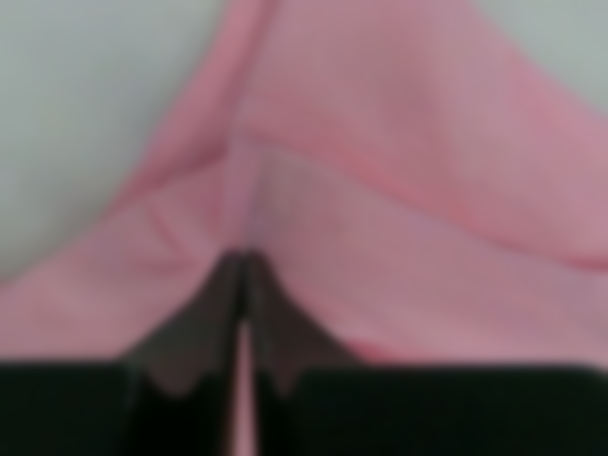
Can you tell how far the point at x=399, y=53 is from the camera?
21.8 centimeters.

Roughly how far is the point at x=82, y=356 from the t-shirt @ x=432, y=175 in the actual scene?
15.5 centimeters.

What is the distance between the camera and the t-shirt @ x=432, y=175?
22.1 centimeters.

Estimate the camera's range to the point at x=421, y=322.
22.0 centimeters.

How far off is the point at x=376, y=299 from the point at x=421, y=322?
1.9 centimeters.

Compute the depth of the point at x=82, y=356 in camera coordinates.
21.8 centimeters.

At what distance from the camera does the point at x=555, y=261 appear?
22.4 centimeters.

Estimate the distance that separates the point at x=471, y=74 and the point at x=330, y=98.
5.5 centimeters.

